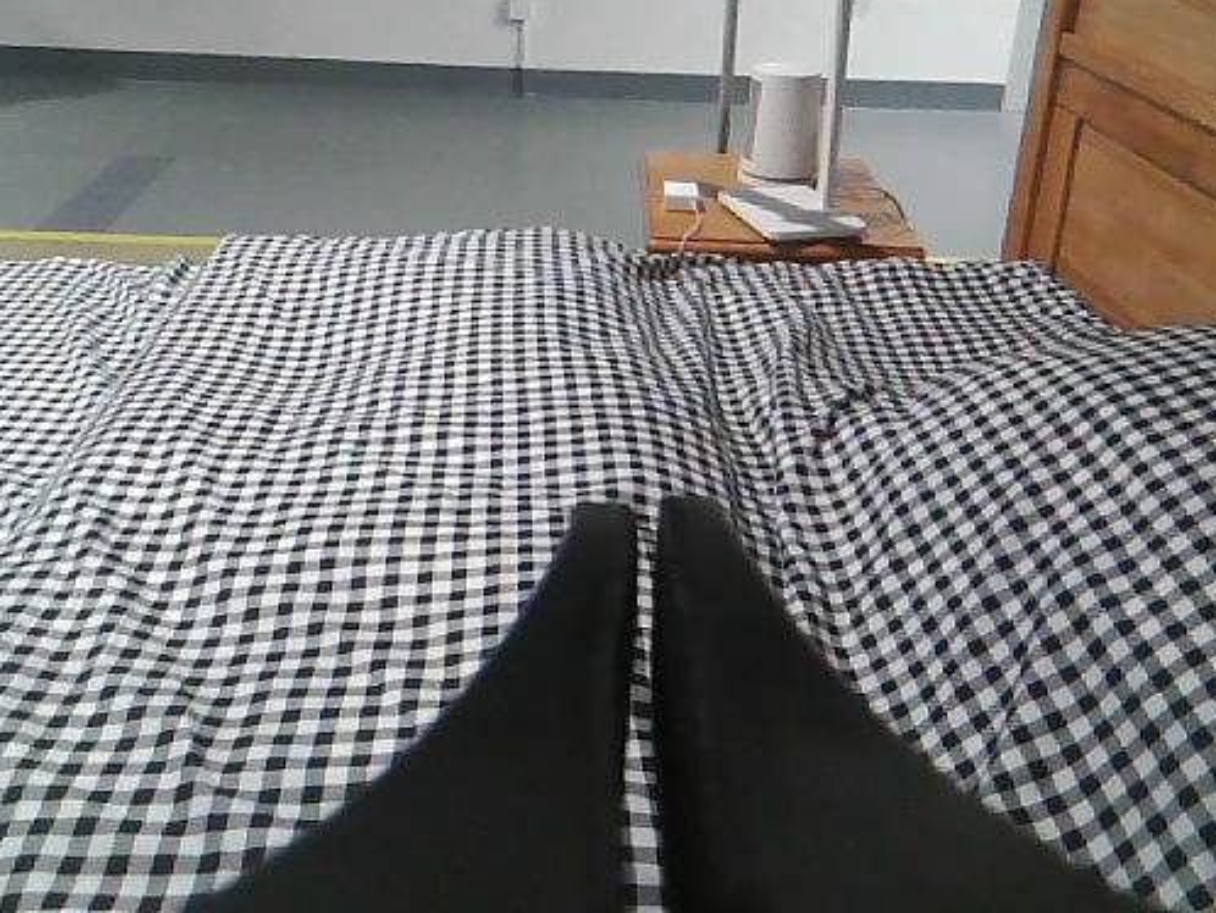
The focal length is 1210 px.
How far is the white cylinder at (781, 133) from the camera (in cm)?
190.7
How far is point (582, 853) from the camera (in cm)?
6.3
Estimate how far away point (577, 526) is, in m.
0.108
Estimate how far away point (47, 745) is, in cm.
65.7
